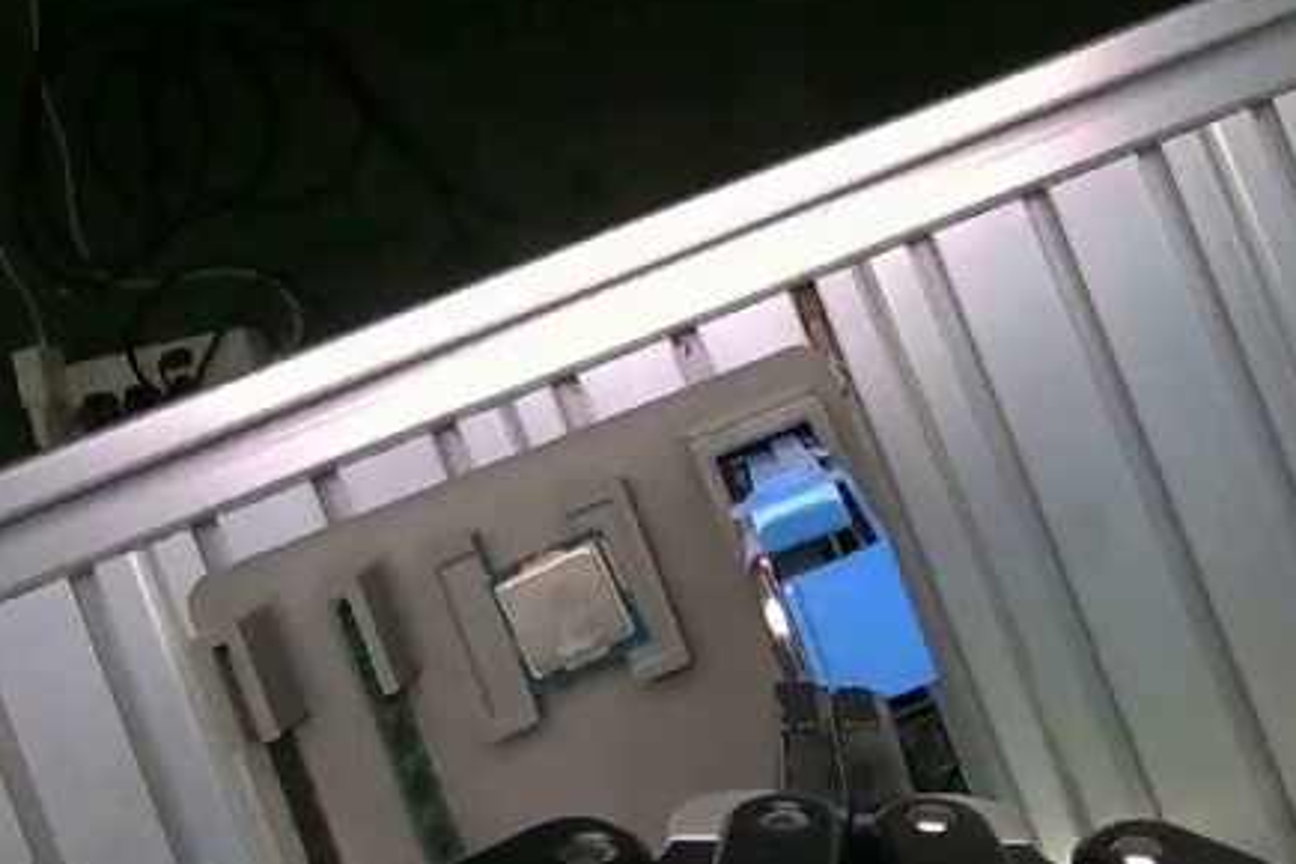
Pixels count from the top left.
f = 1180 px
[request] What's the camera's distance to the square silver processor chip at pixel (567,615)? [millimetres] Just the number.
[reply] 343
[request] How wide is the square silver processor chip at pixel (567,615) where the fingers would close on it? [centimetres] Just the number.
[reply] 3.3
